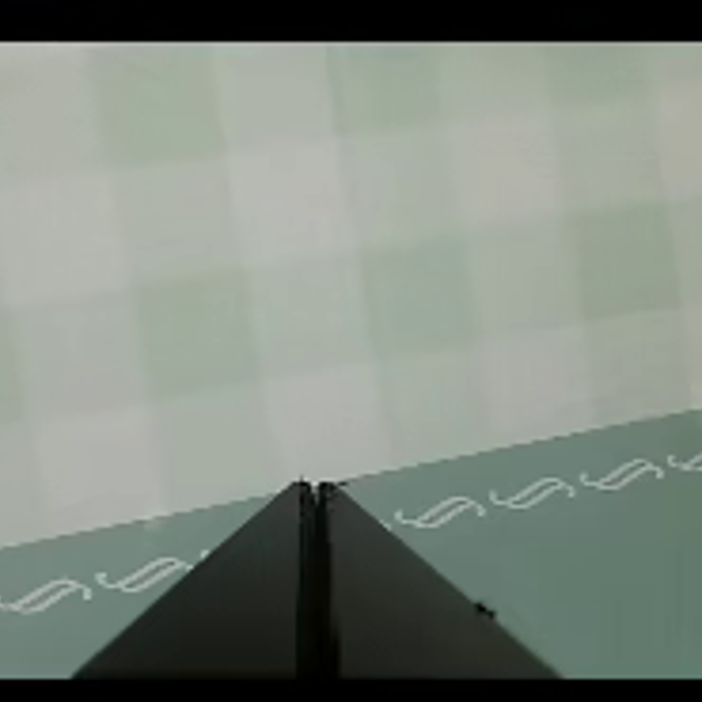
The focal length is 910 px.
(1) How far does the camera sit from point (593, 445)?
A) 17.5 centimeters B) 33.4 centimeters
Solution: B) 33.4 centimeters
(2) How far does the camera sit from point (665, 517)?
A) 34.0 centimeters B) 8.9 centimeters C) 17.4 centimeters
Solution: A) 34.0 centimeters
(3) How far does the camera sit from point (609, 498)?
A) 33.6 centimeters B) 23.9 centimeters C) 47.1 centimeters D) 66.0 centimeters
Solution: A) 33.6 centimeters
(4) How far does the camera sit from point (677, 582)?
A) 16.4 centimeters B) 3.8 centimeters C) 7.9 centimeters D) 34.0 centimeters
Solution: D) 34.0 centimeters
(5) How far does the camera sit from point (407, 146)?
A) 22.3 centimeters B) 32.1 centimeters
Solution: B) 32.1 centimeters
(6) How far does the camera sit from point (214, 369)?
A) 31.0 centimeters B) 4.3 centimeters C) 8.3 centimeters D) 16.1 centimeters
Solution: A) 31.0 centimeters
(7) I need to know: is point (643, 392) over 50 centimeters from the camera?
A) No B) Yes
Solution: A) No
